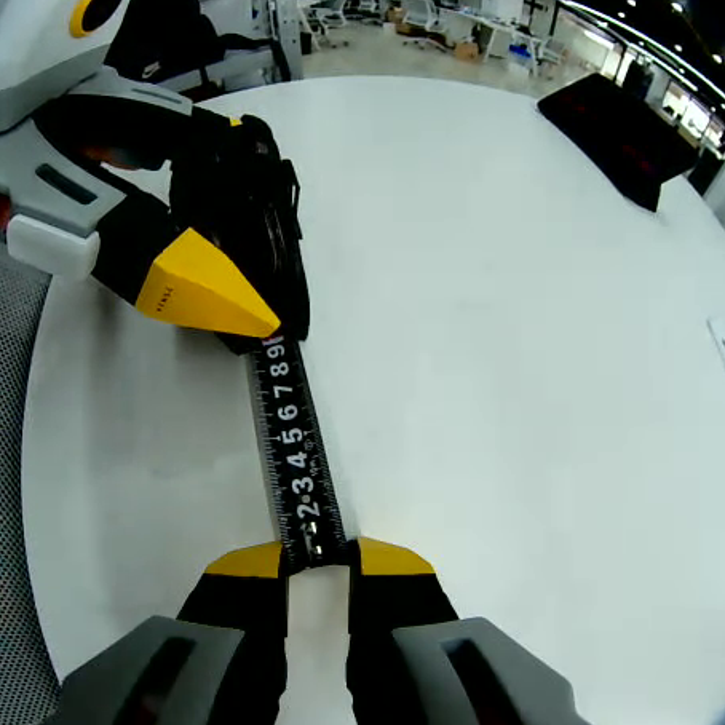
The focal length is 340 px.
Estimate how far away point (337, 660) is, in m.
0.106
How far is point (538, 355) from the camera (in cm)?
15.4
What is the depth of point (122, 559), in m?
0.125
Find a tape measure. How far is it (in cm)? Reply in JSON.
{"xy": [301, 486], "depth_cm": 11.5}
